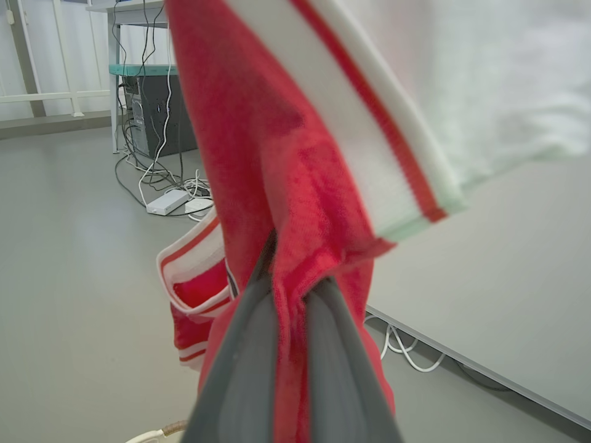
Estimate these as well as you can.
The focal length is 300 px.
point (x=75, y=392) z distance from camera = 58.2 cm.
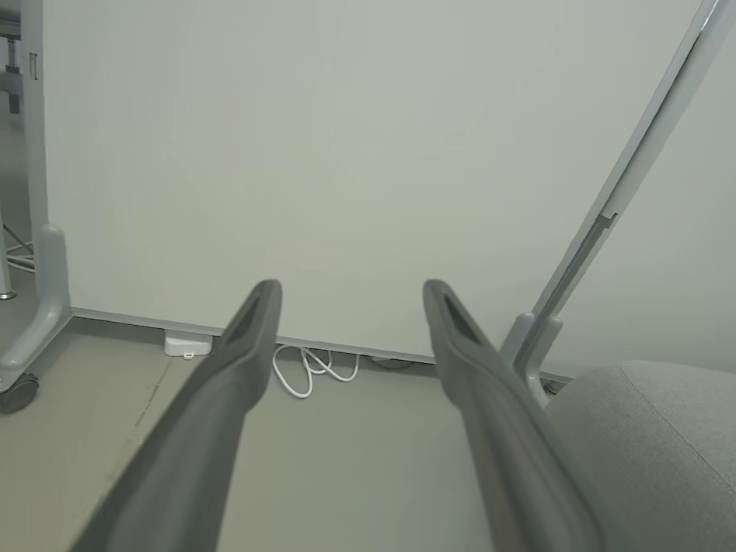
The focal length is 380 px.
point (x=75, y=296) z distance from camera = 70.1 cm.
